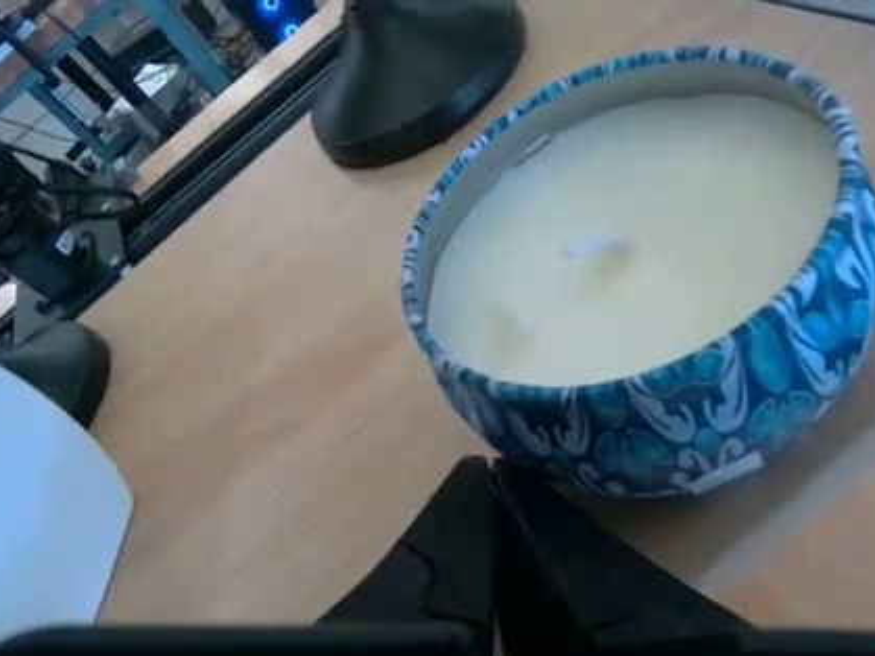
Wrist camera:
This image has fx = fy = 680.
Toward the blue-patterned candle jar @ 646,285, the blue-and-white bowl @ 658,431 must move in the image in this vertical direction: up.
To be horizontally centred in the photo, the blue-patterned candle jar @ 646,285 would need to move left.
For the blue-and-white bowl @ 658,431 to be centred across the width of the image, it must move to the left.
